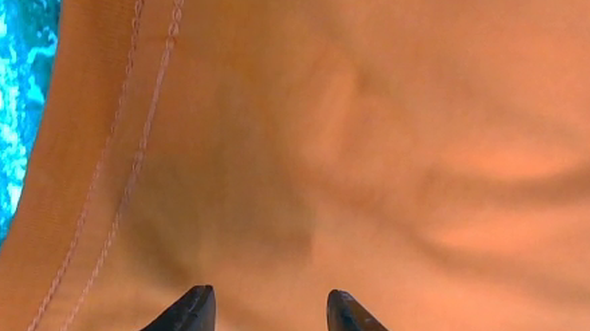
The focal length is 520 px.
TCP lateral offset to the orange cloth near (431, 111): Right by 1.9 in
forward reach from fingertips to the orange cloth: 1.8 in
